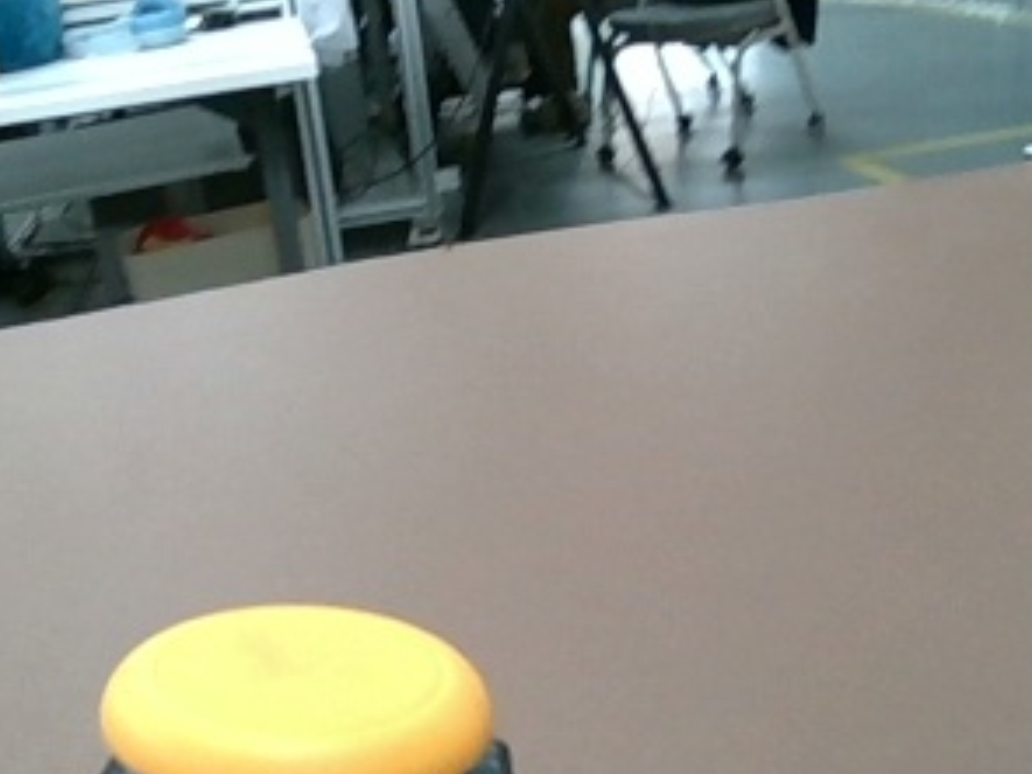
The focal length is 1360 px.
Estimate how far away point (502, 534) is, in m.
0.37
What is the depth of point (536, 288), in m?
0.56
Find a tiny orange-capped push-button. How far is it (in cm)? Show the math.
Pixel: (299, 726)
Edges: (103, 726), (491, 726)
Size in the image = 491 − 103 = 388 px
Physical size ≈ 3.6 cm
Distance = focal length × physical size / size in the image = 1360 × 3.6 / 388 = 12.6 cm
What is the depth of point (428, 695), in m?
0.13
